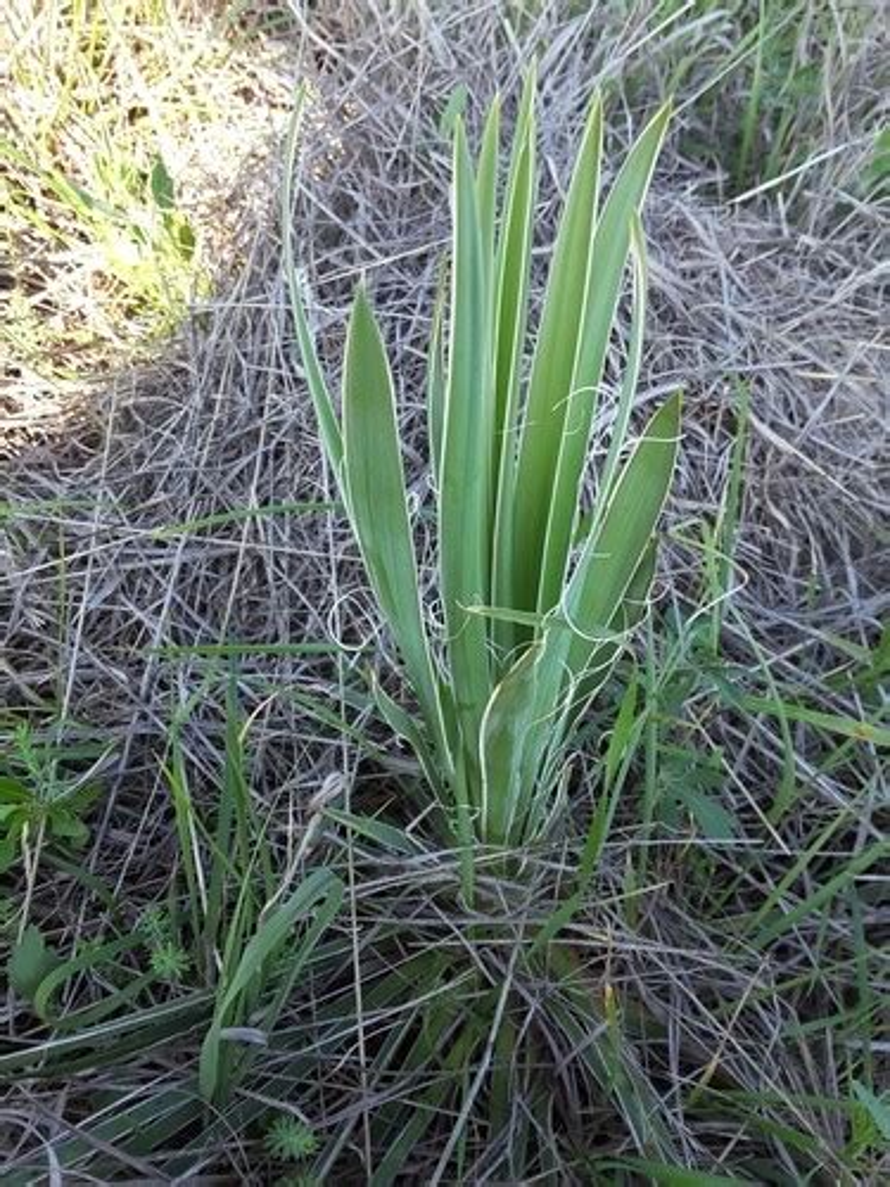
1. How long is the clump of leaves at pixel 506,480 physically in inches? Answer in JSON.
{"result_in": 14.6}
